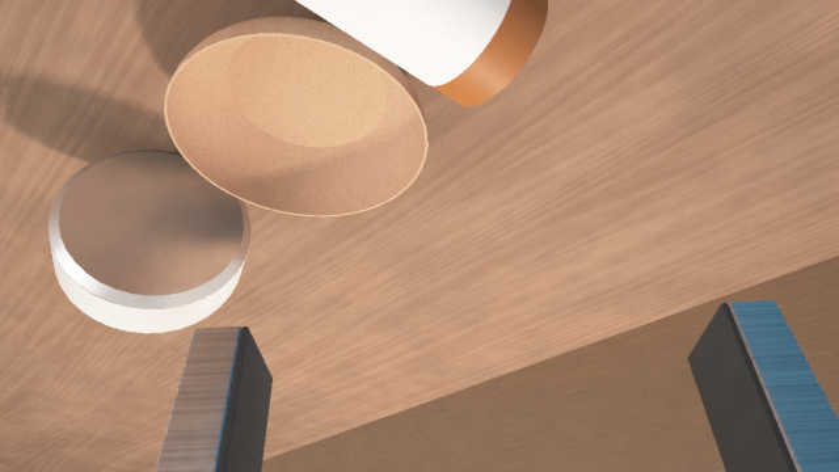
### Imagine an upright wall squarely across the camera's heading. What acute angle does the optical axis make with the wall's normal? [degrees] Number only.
34

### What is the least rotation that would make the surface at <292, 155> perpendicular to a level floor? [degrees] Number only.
50

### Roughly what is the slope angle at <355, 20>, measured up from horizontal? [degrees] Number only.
21

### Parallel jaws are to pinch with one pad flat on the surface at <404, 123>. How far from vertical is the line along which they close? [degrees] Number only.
47

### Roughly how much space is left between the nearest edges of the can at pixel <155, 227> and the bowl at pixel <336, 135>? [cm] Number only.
2

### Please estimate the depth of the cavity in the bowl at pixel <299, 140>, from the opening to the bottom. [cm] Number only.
3

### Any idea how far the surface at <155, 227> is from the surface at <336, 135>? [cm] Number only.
9

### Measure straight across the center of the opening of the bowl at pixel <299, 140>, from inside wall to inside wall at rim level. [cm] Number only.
10

